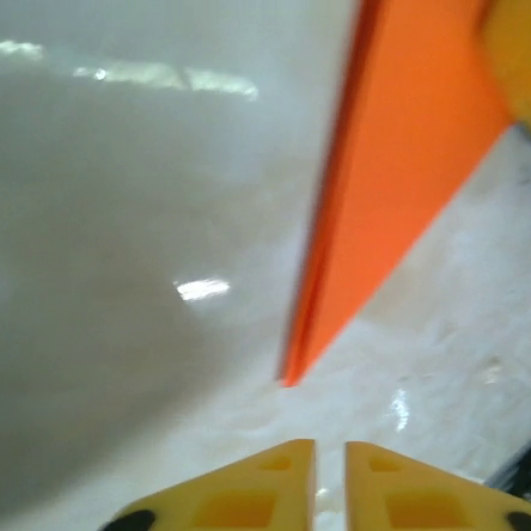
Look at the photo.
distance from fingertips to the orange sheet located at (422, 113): 3 in.
